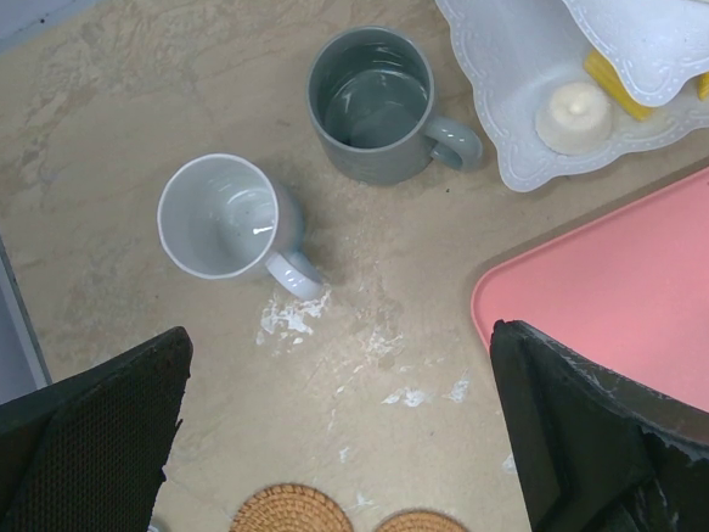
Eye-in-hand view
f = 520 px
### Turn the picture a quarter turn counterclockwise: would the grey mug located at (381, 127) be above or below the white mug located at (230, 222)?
Above

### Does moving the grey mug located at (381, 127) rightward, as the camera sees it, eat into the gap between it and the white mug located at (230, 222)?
No

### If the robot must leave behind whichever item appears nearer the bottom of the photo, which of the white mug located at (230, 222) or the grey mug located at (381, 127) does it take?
The grey mug

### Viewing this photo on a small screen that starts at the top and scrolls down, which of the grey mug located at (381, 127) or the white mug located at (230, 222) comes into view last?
The white mug

